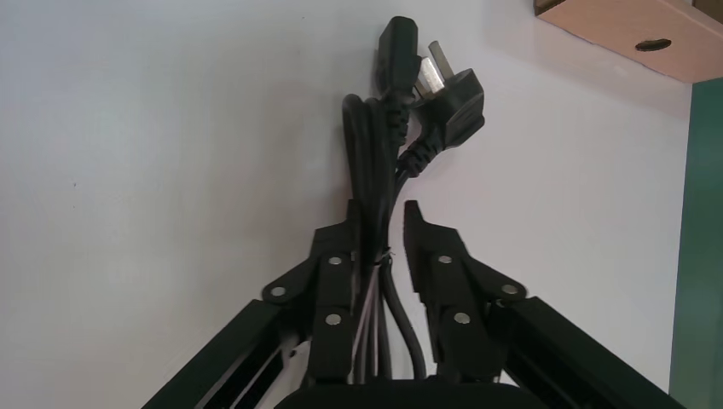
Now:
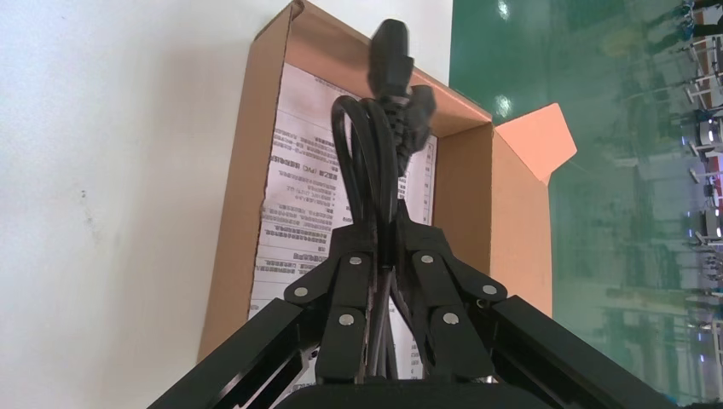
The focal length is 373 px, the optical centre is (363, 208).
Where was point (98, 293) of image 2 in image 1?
out of view
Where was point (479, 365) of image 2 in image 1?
on the gripper
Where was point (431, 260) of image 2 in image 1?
on the gripper
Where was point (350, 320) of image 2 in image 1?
on the gripper
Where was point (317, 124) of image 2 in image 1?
out of view
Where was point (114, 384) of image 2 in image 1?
out of view
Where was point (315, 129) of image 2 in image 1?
out of view
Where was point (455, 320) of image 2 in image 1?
on the gripper
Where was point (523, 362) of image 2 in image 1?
on the gripper
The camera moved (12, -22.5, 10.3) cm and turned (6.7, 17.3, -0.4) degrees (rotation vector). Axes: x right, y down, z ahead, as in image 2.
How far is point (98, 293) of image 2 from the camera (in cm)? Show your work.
In image 1: out of view, so can't triangulate
Estimated depth ≈ 15.6 cm
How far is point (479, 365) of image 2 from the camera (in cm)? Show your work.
In image 1: it moves with the camera, so can't triangulate
Estimated depth ≈ 7.4 cm
